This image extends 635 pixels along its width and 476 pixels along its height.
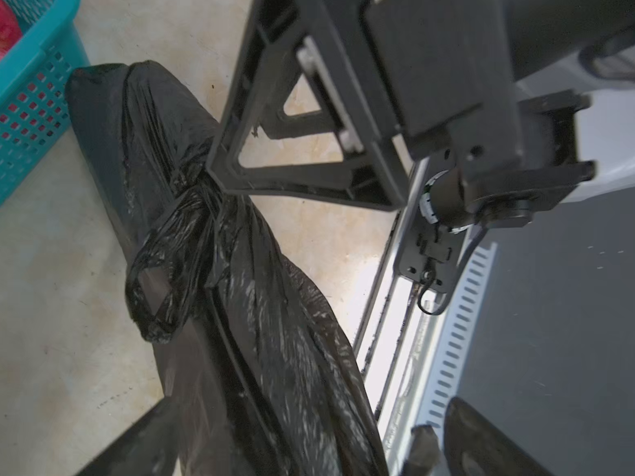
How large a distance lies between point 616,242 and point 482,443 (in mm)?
482

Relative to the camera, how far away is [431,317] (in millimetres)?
331

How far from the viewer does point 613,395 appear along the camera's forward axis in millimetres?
367

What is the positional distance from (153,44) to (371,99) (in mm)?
344

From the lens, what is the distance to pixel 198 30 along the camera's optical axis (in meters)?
0.310

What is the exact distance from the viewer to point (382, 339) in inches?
12.45

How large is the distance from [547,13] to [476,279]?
32.6 cm

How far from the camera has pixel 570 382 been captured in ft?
1.170

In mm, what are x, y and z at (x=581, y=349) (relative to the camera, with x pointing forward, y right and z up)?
(365, 335, -133)

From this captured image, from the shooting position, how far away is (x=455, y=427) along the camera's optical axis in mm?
85

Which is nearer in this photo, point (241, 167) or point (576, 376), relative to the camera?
point (241, 167)

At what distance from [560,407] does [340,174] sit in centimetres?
44.7

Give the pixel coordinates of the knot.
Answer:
(194, 191)

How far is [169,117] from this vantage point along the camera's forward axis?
18.4 cm

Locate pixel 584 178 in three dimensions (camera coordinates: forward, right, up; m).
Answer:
(0.192, 0.174, 0.036)

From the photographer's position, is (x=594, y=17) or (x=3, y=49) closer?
(x=594, y=17)

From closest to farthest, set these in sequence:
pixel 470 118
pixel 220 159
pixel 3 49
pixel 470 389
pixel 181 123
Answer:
1. pixel 470 118
2. pixel 220 159
3. pixel 181 123
4. pixel 3 49
5. pixel 470 389

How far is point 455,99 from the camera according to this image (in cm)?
6.3
